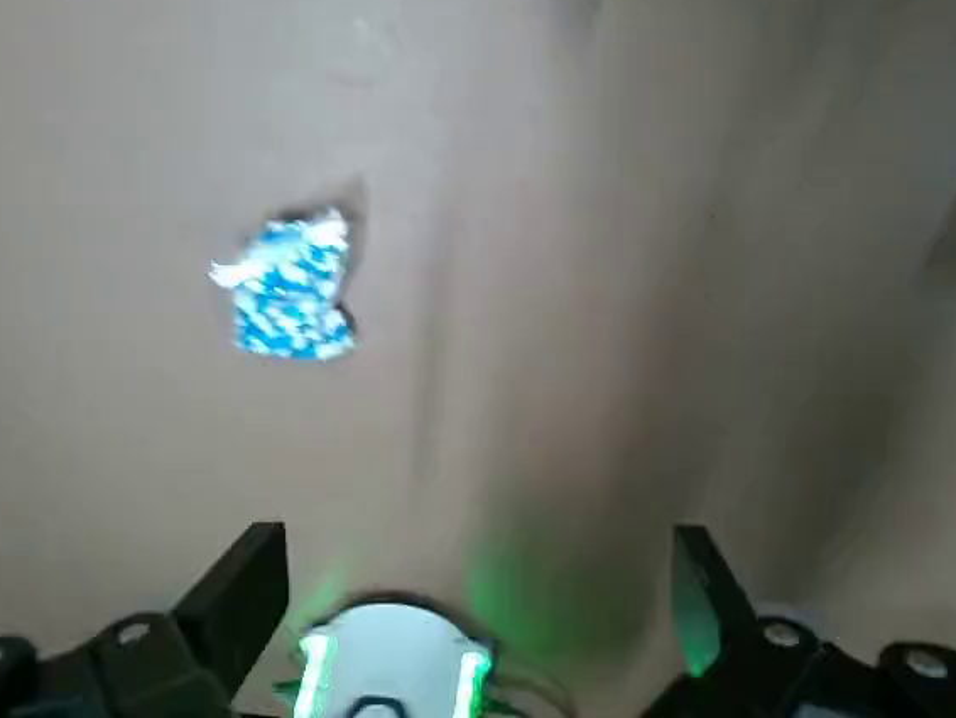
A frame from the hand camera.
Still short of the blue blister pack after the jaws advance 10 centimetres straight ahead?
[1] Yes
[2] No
[1] Yes
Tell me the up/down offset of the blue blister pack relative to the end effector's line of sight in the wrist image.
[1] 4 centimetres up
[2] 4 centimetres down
[1] 4 centimetres up
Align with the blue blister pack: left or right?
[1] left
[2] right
[1] left
